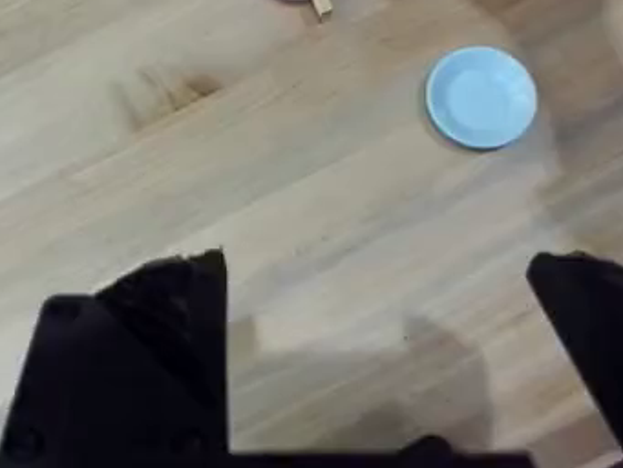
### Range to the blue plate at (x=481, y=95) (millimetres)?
510 millimetres.

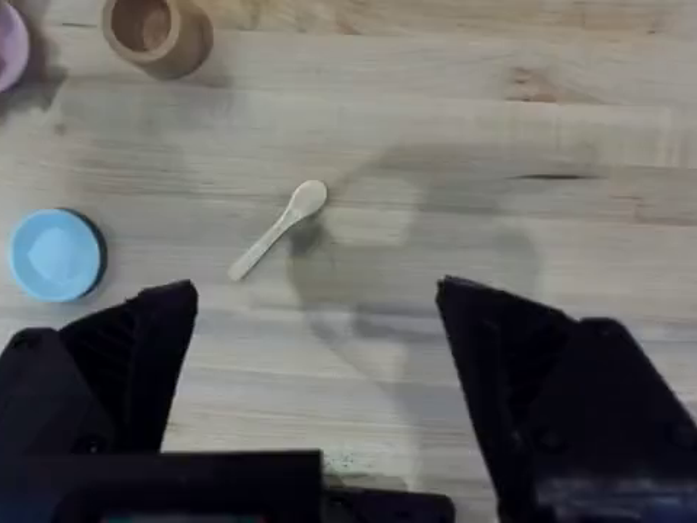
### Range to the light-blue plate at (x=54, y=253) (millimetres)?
434 millimetres.

